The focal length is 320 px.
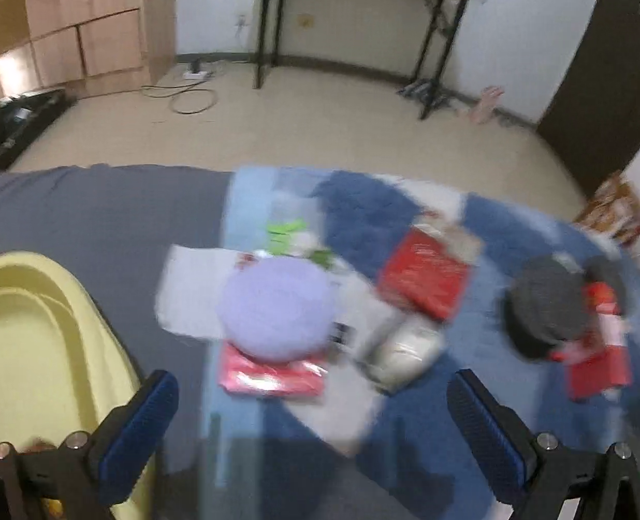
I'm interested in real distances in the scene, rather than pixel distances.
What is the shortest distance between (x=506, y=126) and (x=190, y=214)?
7.600 ft

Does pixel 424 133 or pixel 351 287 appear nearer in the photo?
pixel 351 287

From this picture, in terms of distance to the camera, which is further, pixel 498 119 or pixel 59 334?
pixel 498 119

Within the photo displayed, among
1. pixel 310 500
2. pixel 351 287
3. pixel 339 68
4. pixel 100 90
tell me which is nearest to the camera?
pixel 310 500

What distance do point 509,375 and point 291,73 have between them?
71.43 inches

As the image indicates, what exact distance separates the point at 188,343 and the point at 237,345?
0.206ft

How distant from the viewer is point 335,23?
1.478 metres

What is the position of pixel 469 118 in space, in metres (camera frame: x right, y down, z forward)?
(0.933, -0.898, 1.711)

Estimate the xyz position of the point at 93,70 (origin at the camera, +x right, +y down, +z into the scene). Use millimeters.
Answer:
(-1137, -1017, 1121)

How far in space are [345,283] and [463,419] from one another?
150 millimetres

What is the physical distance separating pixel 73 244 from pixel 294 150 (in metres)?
1.016

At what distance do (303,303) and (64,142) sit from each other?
1.531 m

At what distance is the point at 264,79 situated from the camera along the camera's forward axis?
4.888 ft

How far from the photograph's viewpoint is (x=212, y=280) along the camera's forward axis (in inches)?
8.83

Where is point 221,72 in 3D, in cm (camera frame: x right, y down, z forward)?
(-52.7, -105.2, 149.3)

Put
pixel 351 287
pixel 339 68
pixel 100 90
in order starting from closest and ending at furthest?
pixel 351 287, pixel 100 90, pixel 339 68

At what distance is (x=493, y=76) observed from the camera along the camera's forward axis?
1688 millimetres

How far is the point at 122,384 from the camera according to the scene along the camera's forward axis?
0.478 feet

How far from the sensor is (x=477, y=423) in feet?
0.259

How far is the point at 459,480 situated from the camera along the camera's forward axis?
161mm

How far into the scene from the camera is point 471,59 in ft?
5.270

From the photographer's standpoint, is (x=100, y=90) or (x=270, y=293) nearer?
(x=270, y=293)

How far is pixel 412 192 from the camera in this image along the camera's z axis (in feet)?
0.958
